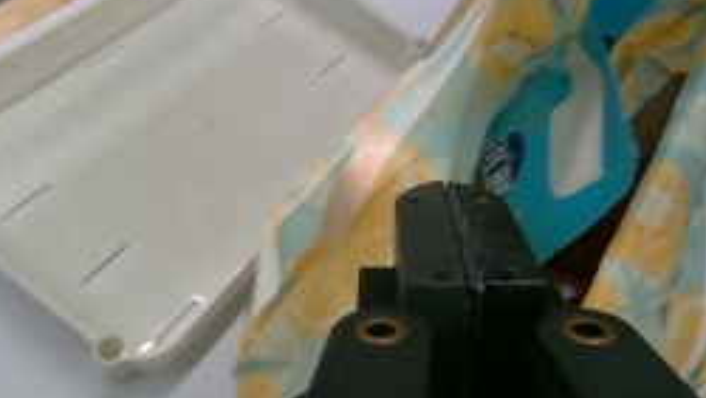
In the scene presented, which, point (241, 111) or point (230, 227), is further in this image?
point (241, 111)

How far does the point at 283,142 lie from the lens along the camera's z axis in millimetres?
445

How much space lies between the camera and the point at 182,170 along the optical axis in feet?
1.360

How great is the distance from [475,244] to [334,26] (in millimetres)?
447

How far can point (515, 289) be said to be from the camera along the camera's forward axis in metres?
0.083

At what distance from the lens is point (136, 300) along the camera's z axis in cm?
36.3

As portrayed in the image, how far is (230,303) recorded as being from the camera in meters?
0.370

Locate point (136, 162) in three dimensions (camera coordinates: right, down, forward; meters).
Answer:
(-0.141, -0.024, 0.411)

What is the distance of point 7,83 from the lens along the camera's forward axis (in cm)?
40.3

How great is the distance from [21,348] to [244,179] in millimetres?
166

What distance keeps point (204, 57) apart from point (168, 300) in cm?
19.5

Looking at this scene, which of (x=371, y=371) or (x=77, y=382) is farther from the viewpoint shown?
(x=77, y=382)

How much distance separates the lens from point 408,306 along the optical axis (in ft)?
0.280

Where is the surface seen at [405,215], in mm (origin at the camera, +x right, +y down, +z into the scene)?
(10, 3, 114)

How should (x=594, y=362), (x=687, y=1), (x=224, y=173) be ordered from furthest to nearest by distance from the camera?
(x=224, y=173)
(x=687, y=1)
(x=594, y=362)

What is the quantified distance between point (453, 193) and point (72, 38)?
379mm

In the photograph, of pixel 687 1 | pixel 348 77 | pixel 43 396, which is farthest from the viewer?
pixel 348 77

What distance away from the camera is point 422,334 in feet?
0.245

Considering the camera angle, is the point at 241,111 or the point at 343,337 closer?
the point at 343,337

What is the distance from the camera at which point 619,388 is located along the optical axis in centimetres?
6.3

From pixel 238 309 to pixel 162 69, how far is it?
0.194m

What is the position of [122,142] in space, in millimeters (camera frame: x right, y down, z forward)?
(-152, -37, 416)

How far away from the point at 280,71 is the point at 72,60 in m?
0.145
